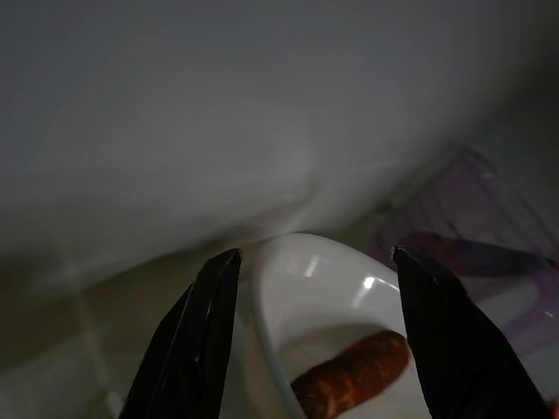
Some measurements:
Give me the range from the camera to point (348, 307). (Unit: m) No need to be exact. 0.22 metres
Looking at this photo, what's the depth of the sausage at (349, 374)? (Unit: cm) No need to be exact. 21 centimetres
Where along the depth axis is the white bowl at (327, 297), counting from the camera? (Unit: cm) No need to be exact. 22 centimetres
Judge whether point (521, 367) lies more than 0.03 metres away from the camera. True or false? True
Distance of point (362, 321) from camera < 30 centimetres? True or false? True
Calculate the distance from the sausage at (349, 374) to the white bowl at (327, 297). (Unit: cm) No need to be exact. 5 centimetres
